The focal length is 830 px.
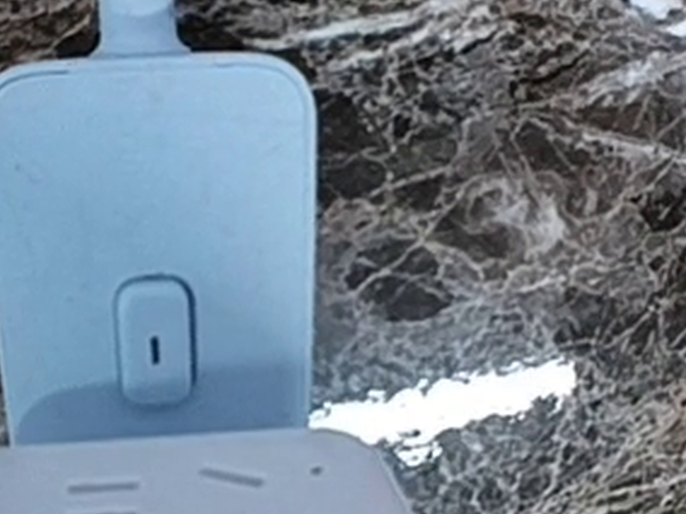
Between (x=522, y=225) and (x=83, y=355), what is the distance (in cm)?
8.2

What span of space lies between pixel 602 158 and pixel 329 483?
0.091 metres

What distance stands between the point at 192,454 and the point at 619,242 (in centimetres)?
9.9

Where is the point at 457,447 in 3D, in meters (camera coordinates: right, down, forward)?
(0.023, 0.037, 0.161)

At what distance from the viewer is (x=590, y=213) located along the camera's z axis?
0.500ft

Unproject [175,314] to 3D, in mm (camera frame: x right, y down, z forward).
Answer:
(-22, 8, 108)

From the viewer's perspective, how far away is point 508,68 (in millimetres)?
140

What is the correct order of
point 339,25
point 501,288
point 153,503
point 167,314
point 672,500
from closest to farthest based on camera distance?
point 153,503 → point 167,314 → point 339,25 → point 501,288 → point 672,500

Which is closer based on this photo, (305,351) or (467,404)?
(305,351)

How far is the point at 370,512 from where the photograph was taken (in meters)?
0.082

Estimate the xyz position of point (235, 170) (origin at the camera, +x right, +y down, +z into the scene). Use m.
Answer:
(-0.014, -0.011, 0.106)

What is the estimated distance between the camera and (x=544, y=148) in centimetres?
14.6

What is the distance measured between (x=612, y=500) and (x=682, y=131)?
3.22 inches

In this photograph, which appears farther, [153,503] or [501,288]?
[501,288]

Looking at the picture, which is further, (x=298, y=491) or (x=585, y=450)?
(x=585, y=450)

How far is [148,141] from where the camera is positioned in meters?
0.102

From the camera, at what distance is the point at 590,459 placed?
0.561ft

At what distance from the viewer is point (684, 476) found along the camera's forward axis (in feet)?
0.593

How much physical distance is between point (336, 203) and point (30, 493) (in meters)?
0.074

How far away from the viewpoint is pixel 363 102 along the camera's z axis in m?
0.136

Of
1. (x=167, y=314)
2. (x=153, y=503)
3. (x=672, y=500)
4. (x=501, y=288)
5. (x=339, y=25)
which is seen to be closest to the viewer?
(x=153, y=503)

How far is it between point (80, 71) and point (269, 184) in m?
0.028

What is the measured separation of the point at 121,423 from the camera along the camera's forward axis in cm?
11.2
